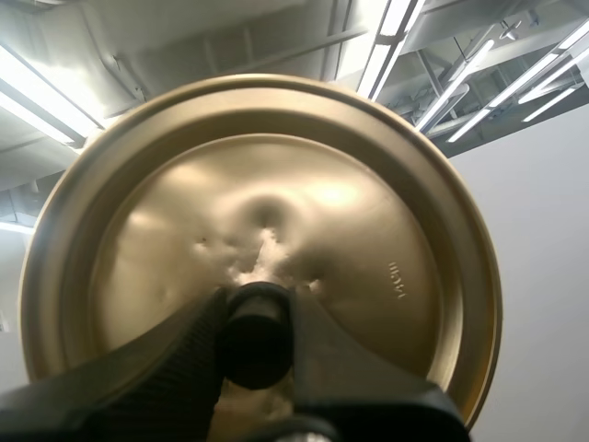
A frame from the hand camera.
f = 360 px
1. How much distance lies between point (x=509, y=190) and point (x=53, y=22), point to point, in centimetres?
201.3 centimetres
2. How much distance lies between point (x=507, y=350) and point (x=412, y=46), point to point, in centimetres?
268.8 centimetres
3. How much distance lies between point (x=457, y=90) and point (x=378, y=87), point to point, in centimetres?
222.3 centimetres
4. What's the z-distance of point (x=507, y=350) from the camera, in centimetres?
53.3 centimetres
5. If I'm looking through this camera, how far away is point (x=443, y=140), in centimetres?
498.8 centimetres
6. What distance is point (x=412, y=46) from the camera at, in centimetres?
269.1 centimetres
